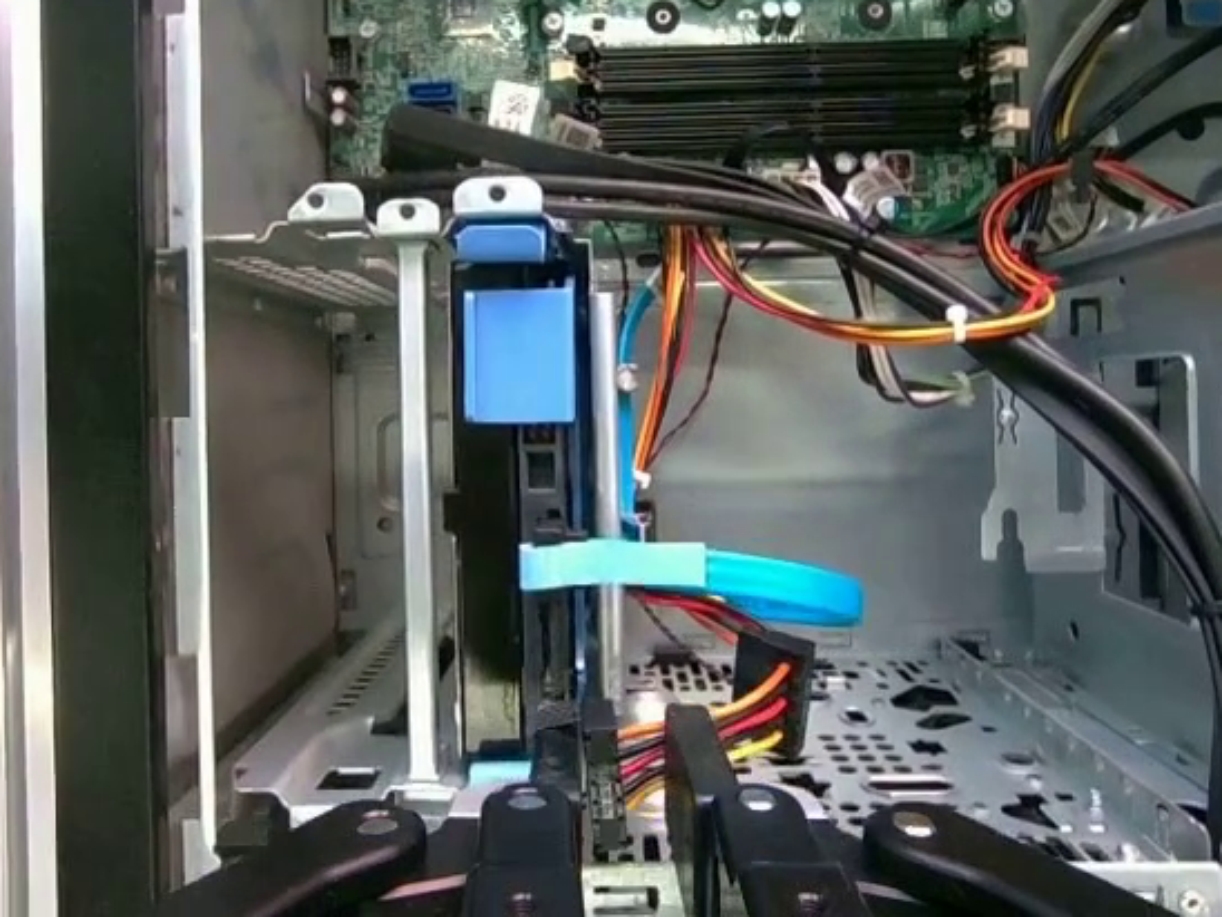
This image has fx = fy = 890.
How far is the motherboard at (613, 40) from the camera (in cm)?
30.7
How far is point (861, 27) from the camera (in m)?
0.309
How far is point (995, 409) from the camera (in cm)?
26.5
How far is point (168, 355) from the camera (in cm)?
16.3
